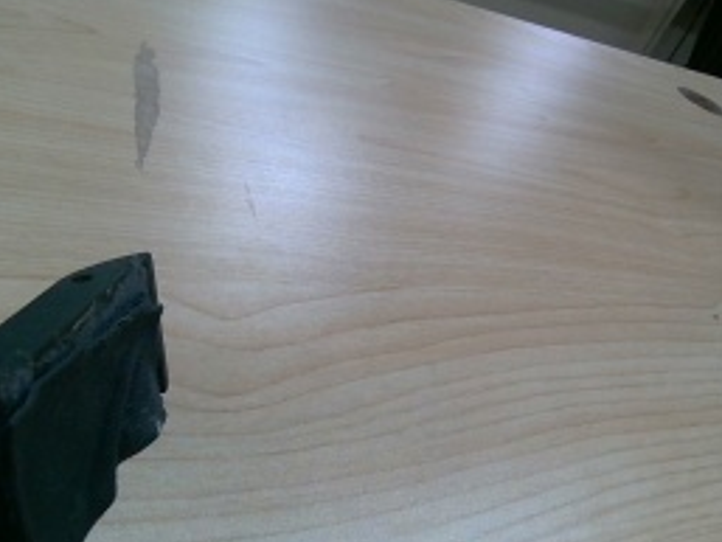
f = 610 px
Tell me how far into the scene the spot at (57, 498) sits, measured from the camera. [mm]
66 millimetres

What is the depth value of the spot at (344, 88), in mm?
303 millimetres

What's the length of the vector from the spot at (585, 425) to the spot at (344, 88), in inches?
7.8 inches

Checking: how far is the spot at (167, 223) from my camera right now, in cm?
19.0 centimetres

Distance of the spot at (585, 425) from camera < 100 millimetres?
no

